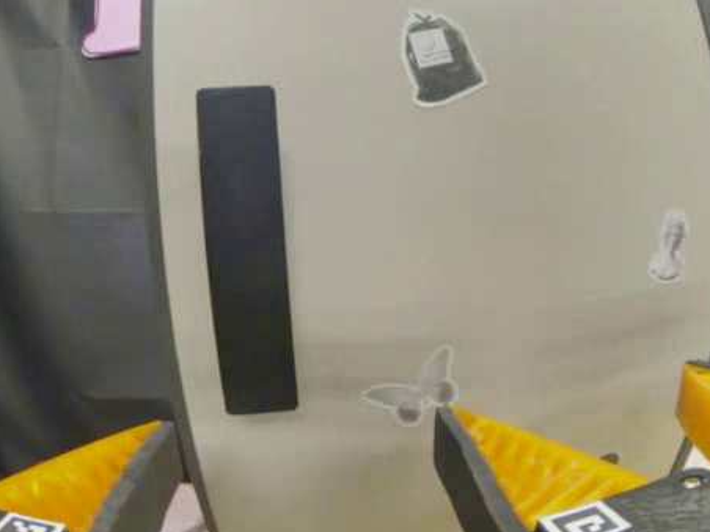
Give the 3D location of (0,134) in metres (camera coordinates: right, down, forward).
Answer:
(-0.756, -0.282, 0.845)

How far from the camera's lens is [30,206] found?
866mm

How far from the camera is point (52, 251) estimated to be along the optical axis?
0.880 m

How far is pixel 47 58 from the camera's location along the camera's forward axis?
0.880 m

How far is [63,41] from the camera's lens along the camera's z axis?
889 millimetres

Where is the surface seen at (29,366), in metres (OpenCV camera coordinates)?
(-0.656, 0.280, 0.878)

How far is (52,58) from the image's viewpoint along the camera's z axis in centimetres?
88.2

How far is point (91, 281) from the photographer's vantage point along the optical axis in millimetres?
899

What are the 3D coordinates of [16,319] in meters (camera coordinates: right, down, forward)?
(-0.679, 0.165, 0.867)

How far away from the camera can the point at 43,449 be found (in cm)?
89.4

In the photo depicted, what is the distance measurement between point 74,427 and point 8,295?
34.8 centimetres

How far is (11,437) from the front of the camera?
0.874 m

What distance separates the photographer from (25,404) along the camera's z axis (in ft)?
2.868
